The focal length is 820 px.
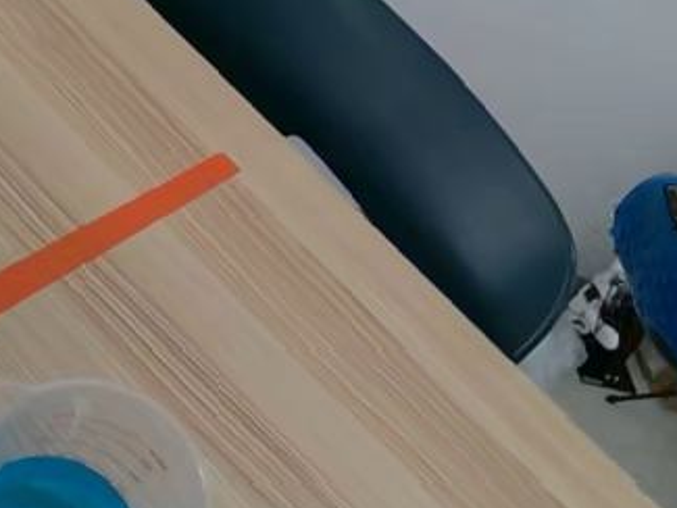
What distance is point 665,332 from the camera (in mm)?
104

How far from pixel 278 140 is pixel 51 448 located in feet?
1.099

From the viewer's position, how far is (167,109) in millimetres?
575

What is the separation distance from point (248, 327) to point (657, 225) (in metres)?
0.415

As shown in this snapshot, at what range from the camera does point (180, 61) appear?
612 mm

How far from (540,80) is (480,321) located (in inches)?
41.38

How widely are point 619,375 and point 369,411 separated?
2.152m

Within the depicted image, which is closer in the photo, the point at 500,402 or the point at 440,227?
the point at 500,402

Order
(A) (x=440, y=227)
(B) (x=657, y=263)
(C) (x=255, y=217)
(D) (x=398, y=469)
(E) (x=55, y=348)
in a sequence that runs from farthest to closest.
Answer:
1. (A) (x=440, y=227)
2. (C) (x=255, y=217)
3. (D) (x=398, y=469)
4. (E) (x=55, y=348)
5. (B) (x=657, y=263)

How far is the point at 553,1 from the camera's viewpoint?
1.427 m

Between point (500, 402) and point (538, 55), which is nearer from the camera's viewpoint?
point (500, 402)

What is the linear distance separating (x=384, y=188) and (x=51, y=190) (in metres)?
0.289

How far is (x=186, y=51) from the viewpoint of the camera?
0.626 m

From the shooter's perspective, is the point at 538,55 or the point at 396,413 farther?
the point at 538,55

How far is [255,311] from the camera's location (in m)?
0.516

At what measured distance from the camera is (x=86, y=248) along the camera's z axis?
1.541ft

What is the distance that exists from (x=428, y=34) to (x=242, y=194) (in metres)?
0.996

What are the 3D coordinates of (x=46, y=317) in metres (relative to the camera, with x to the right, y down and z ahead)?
(-0.151, 0.032, 0.432)

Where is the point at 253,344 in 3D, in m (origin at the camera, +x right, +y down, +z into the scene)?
(-0.051, 0.054, 0.500)

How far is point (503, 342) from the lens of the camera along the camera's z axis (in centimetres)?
64.9

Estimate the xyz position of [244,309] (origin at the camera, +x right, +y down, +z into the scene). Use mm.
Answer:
(-58, 33, 513)

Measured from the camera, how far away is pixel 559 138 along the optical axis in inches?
68.06

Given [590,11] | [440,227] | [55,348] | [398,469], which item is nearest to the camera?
[55,348]
